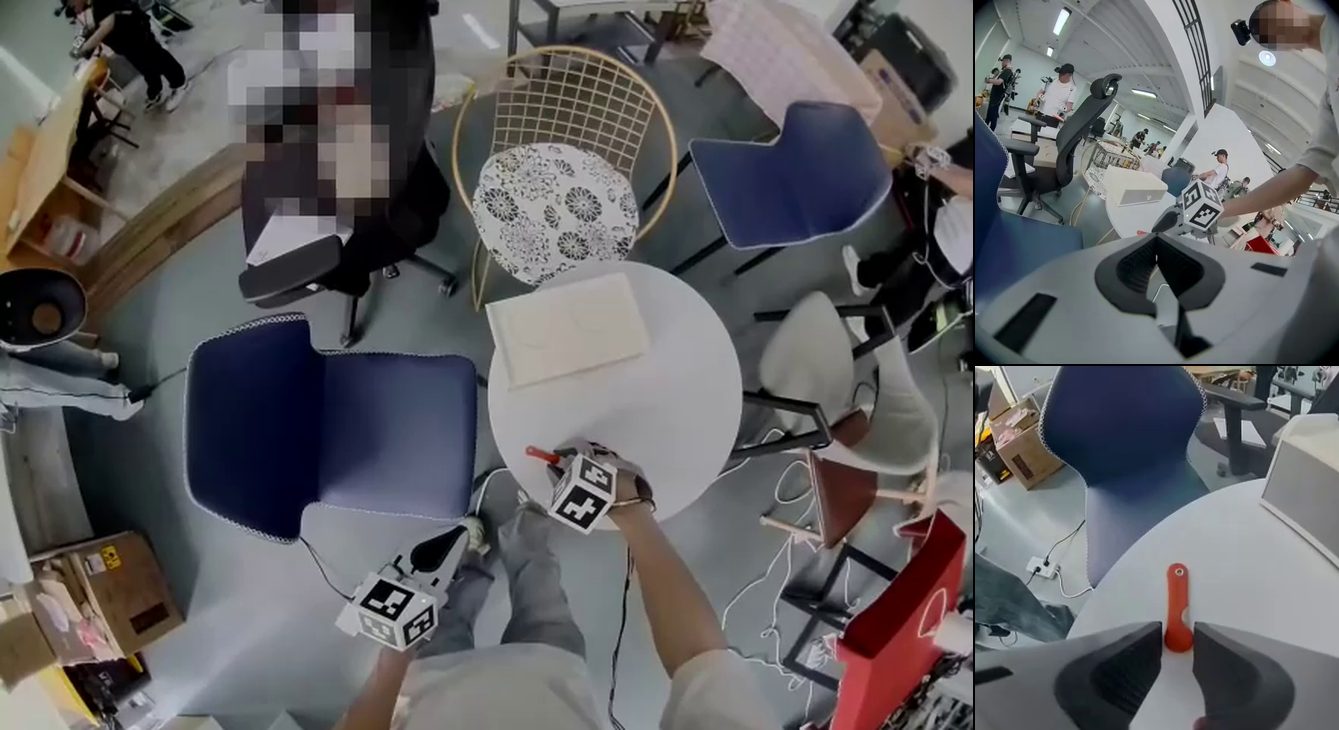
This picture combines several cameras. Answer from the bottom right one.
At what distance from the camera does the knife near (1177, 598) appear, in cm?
Approximately 12.4 cm
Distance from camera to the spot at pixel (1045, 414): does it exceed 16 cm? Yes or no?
Yes
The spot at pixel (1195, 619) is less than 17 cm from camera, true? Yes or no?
Yes
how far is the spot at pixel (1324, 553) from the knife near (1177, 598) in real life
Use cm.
Approximately 12.7 cm
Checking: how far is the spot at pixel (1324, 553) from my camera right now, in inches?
Approximately 4.0 in
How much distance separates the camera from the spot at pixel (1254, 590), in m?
Approximately 0.112 m
